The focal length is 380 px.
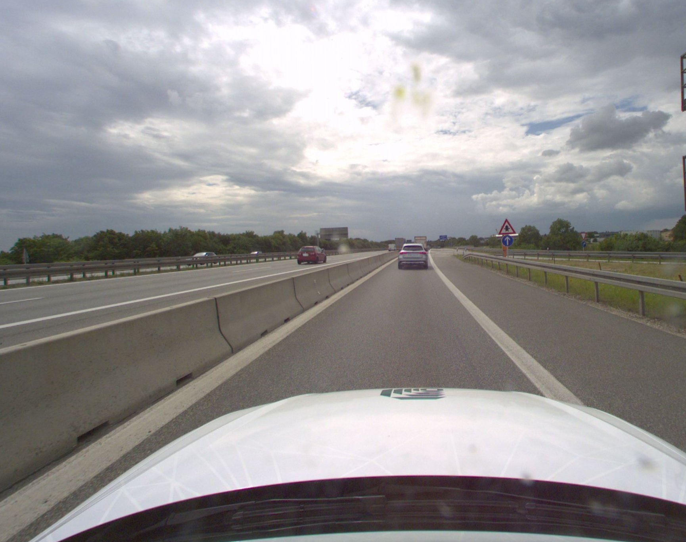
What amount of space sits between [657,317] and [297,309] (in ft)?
25.1

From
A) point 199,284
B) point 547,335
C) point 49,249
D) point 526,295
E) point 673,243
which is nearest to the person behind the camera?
point 547,335

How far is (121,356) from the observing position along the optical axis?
13.8 feet

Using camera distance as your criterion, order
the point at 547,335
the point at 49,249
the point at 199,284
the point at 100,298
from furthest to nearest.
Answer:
the point at 49,249
the point at 199,284
the point at 100,298
the point at 547,335

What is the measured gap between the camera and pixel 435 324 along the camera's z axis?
7.03m

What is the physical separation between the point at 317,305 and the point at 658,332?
7.38 m

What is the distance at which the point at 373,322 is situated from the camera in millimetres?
7720

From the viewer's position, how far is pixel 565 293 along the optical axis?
10851mm

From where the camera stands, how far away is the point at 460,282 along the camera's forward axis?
48.7 feet

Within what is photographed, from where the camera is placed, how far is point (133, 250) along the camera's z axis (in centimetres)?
8811

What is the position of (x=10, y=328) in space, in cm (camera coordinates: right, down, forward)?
(-644, 107, 896)

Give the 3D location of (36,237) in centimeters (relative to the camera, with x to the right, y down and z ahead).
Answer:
(-5808, -680, 8558)

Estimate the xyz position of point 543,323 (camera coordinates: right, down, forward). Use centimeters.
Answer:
(377, 99, 678)

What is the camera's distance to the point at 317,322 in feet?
25.9

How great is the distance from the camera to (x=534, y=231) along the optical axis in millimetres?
59858

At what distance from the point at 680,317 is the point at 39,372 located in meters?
9.71

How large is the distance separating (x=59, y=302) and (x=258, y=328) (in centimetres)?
882

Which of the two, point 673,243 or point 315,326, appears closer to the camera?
point 315,326

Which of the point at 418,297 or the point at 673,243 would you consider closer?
the point at 418,297

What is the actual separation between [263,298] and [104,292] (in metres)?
10.7

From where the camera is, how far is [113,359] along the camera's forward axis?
162 inches

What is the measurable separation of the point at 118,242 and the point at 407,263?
80779 millimetres

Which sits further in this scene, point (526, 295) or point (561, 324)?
point (526, 295)
